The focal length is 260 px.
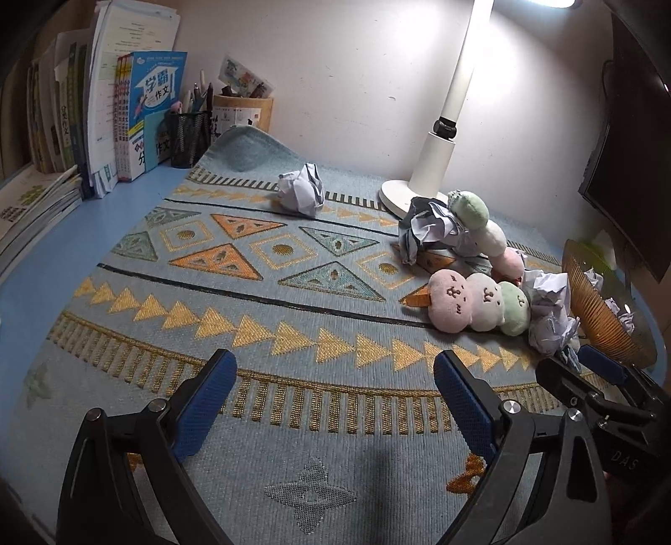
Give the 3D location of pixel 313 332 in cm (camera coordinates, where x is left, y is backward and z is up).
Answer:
(1.2, -16.8, -3.5)

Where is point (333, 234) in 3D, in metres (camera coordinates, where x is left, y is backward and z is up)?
(-0.001, -0.262, 0.047)

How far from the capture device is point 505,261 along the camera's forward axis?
8.33 inches

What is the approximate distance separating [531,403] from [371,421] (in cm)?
14.4

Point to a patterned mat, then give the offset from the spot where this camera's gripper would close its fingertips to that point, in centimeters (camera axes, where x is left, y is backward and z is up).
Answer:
[269, 294], offset (4.6, -5.4, 2.4)

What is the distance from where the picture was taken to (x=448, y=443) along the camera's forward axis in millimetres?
121

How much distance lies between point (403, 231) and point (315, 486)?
231 mm

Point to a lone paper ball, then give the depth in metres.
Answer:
(302,190), 0.251 metres

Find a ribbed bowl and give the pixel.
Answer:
(596, 310)

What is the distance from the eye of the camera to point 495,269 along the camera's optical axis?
23.1cm

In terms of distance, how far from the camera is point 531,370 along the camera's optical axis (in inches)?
6.76

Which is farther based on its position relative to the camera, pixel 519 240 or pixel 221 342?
pixel 519 240

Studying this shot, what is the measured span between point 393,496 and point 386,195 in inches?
12.97

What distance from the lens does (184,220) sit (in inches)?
9.14

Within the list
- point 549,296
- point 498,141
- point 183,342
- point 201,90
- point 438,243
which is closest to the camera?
point 183,342

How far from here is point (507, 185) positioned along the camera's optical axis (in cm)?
40.1

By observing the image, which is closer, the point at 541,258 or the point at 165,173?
the point at 165,173

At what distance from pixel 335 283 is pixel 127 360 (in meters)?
0.166

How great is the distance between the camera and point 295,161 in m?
0.382

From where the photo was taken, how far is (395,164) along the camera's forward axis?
0.405 meters

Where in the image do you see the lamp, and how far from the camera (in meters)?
(435, 164), 0.330 meters
